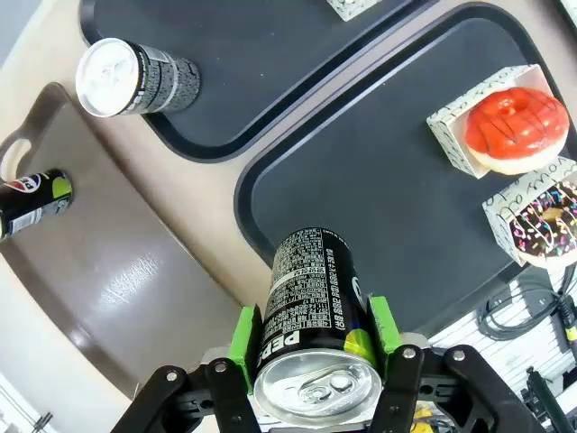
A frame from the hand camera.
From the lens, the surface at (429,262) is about 12.4 inches away.
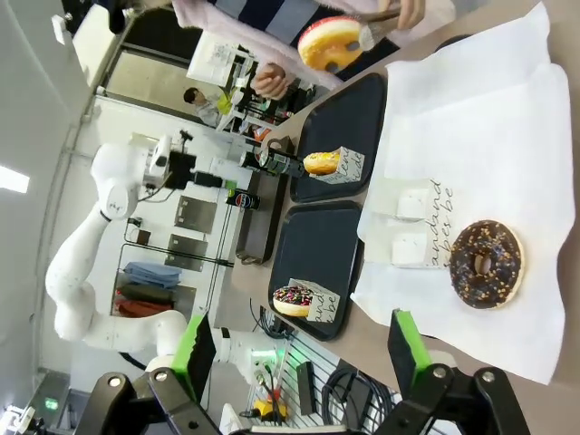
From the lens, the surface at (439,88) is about 16.0 inches away.
